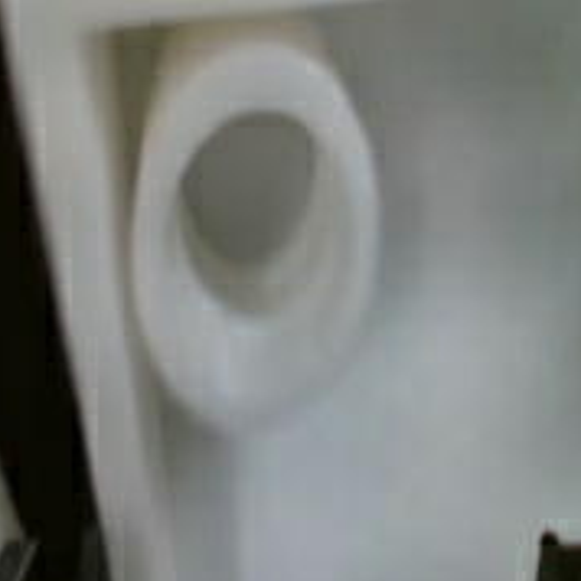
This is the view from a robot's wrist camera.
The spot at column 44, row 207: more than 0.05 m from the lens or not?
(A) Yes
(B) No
(A) Yes
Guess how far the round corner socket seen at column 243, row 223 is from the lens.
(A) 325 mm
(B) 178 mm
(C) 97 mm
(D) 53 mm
(C) 97 mm
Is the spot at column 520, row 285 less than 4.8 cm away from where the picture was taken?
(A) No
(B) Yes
(A) No
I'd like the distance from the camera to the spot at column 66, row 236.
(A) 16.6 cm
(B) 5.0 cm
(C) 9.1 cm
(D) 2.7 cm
(C) 9.1 cm
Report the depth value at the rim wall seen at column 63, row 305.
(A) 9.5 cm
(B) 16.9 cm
(A) 9.5 cm
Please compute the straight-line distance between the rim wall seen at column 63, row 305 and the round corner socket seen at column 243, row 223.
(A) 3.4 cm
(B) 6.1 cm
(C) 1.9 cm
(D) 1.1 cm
(A) 3.4 cm
